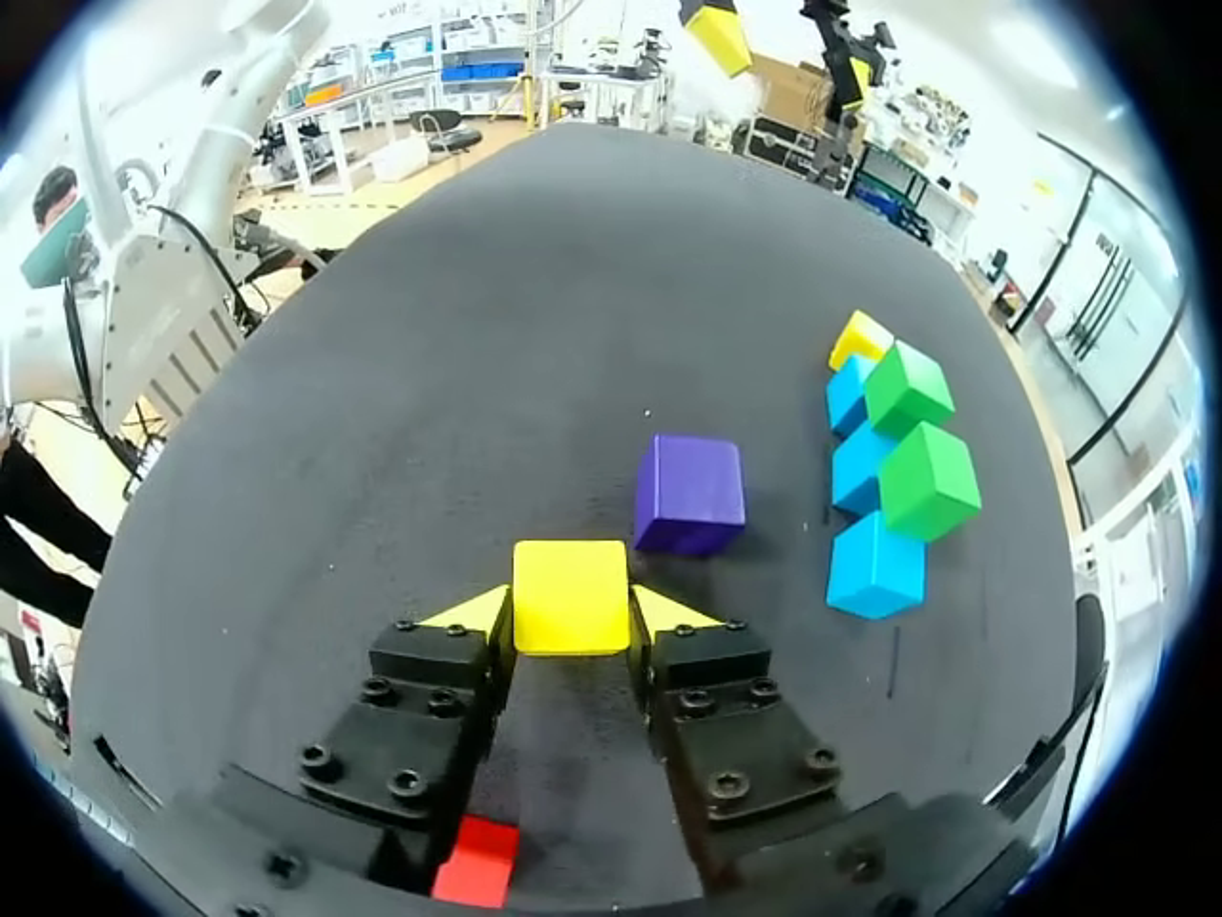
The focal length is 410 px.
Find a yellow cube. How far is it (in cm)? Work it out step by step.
Position in the image: (571, 591)
Endpoints: (512, 598), (629, 598)
Size in pixels = 629 − 512 = 117 px
Real size ≈ 3.0 cm
Depth = focal length × real size ÷ size in pixels = 410 × 3.0 ÷ 117 = 10.5 cm
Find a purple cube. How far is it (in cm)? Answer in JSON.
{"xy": [690, 493], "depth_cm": 11.6}
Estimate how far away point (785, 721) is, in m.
0.05
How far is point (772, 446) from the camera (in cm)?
16.5
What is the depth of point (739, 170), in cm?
39.4
